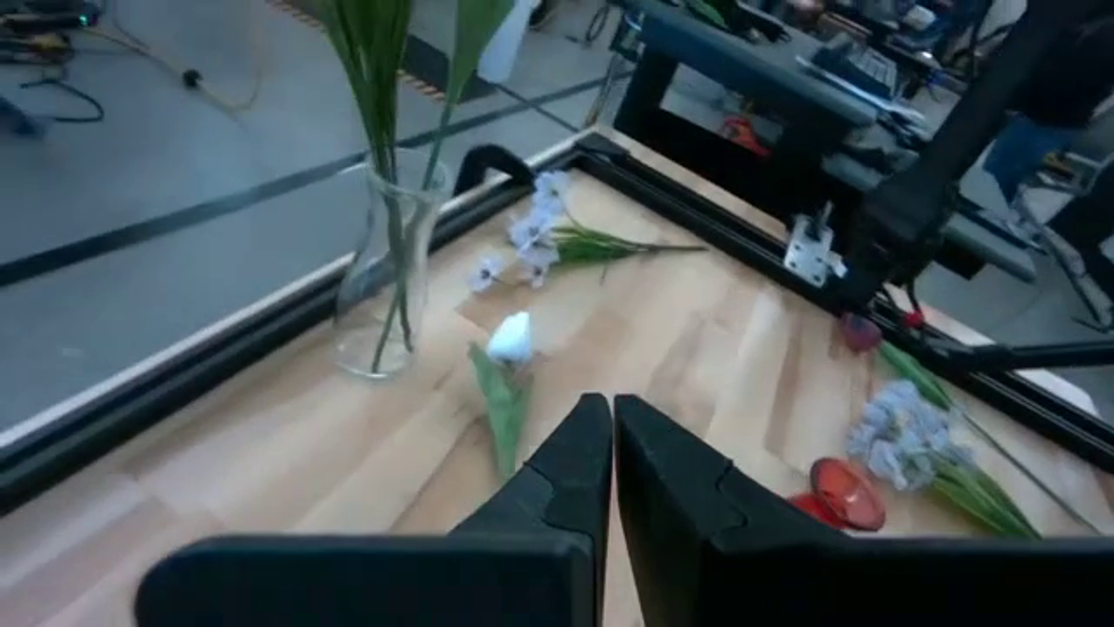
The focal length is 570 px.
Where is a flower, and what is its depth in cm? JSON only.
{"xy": [509, 345], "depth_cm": 40.1}
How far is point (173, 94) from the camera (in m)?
2.062
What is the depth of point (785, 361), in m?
0.552
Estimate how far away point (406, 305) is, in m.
0.360
